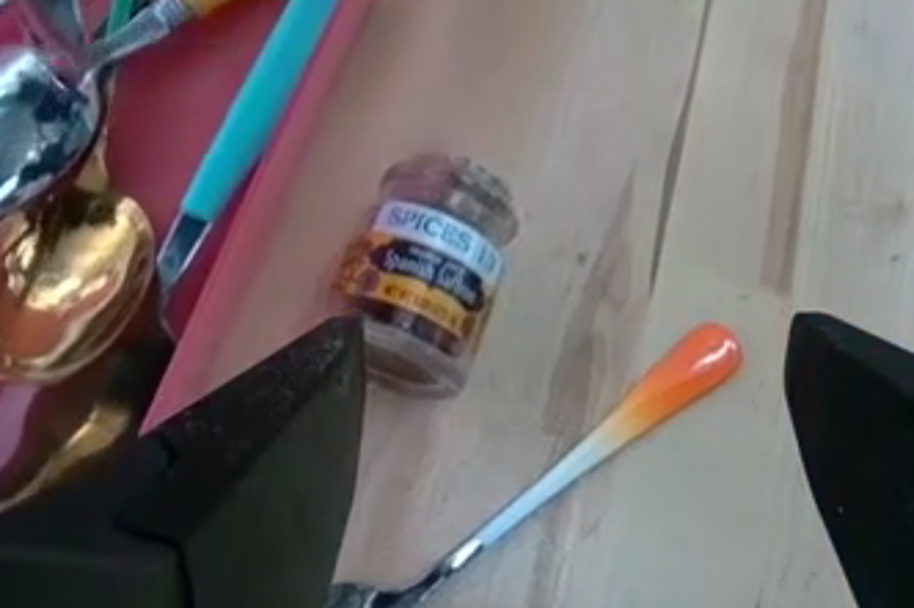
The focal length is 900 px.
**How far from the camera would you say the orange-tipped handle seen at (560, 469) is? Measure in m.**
0.240 meters

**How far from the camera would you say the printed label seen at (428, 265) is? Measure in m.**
0.216 meters

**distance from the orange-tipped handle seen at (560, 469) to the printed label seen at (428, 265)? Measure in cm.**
7.0 centimeters

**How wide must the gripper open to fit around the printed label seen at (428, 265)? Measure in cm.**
2.6 centimeters

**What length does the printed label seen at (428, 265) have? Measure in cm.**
3.6 centimeters

